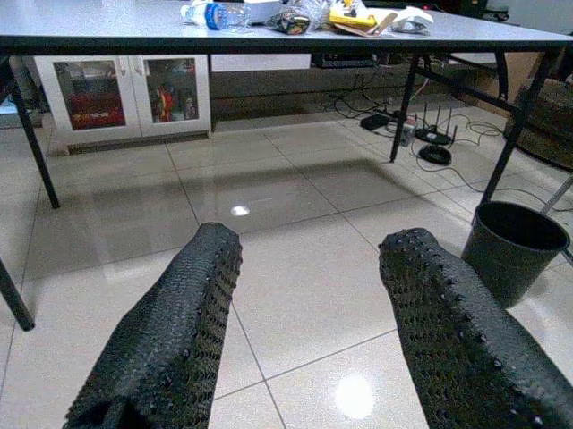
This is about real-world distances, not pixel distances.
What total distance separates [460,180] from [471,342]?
174.6 cm

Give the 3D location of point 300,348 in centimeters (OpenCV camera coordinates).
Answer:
(3.1, 34.3, 89.3)

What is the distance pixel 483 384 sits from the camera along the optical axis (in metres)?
0.059

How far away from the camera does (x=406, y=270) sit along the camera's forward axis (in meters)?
0.090

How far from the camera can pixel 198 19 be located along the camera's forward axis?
2.484ft

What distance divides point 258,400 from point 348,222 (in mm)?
710

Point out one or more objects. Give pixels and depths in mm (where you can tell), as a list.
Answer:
- bin [510,250]: 890 mm
- low glass-door cabinet [117,90]

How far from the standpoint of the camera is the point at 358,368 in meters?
0.853

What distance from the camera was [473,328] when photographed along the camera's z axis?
2.43 inches

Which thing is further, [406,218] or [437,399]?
[406,218]

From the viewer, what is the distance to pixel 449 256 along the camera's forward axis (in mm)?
80

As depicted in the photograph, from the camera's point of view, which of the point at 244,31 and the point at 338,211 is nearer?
the point at 244,31

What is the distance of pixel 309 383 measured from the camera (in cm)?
81.9

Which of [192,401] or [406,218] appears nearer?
[192,401]

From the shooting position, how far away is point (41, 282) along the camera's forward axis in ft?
3.369

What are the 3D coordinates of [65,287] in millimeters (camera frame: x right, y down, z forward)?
(-631, 222, 1021)

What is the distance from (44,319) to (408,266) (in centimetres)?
110.7

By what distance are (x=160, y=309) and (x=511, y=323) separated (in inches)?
2.41
